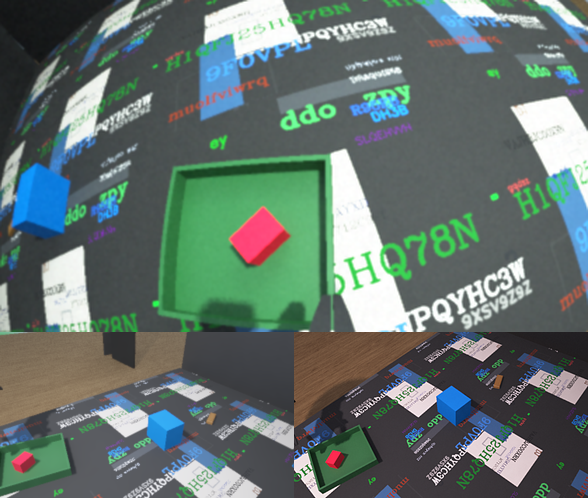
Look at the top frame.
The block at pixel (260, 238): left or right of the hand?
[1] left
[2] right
1

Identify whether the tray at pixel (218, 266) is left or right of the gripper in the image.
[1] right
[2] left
2

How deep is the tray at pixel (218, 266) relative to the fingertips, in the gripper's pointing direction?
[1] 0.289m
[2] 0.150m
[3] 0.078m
3

